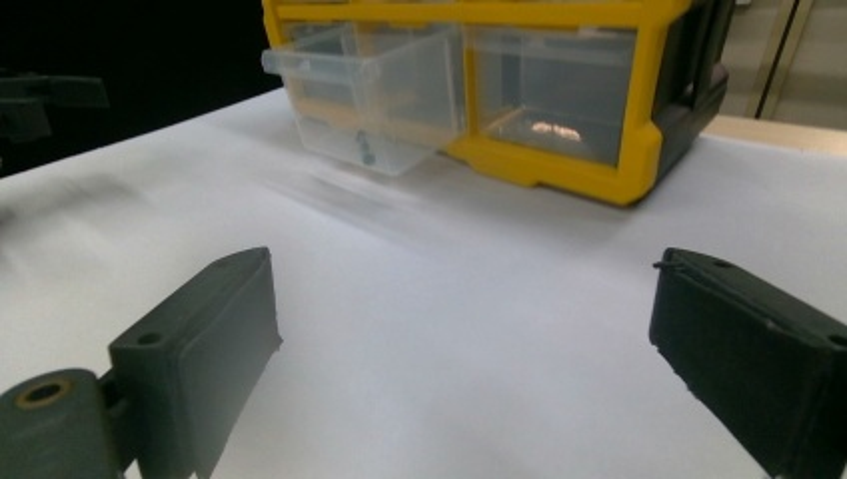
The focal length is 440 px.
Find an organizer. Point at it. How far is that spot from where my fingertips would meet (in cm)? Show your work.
Where the fingertips would meet: at (457, 264), depth ~ 11.2 cm
Organizer: at (562, 92), depth ~ 27.9 cm
Ahead = object depth - fingertip depth = 27.9 - 11.2 = 16.7 cm
Right of the fingertips ~ 8.1 cm
Down from the fingertips ~ -10.1 cm
Distance = sqrt(ahead**2 + right**2 + down**2) = sqrt(16.7**2 + 8.1**2 + (-10.1)**2) = 21.1 cm
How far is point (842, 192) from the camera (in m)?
0.264
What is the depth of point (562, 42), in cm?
25.0
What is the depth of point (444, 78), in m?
0.301
